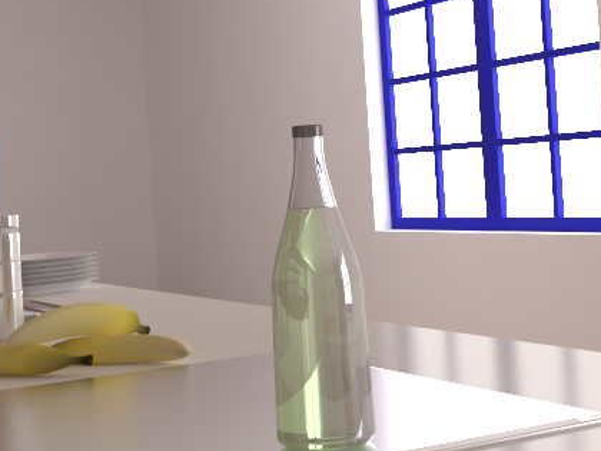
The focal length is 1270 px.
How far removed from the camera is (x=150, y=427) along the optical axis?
3.41ft

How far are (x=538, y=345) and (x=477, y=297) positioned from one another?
4.11 m

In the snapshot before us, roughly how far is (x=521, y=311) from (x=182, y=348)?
12.8 feet

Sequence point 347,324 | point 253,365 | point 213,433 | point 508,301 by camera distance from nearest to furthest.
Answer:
point 347,324, point 213,433, point 253,365, point 508,301

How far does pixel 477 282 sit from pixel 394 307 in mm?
714

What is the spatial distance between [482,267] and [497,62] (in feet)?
2.86

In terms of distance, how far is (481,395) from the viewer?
1073 mm

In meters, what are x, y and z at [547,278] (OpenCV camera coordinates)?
(0.98, 0.21, 5.00)

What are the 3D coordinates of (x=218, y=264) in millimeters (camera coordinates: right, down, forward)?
(-506, 236, 7894)

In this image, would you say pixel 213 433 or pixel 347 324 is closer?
pixel 347 324

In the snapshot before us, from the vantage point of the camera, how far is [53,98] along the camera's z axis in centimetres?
850

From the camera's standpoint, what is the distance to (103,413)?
112 cm

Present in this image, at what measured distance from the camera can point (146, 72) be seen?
876cm

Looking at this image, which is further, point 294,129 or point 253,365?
point 253,365

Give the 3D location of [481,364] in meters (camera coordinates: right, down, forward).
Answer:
(0.18, 0.14, 1.27)

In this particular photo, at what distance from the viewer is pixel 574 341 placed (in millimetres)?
4887

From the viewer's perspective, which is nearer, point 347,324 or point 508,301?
point 347,324

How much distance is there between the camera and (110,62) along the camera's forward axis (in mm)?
8678

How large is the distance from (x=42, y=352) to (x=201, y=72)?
6633 mm

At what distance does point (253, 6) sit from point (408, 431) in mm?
6401

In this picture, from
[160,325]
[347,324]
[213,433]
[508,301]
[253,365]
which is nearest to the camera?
[347,324]

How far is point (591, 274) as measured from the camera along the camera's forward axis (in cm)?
476

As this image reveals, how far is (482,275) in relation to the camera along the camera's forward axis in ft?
17.7
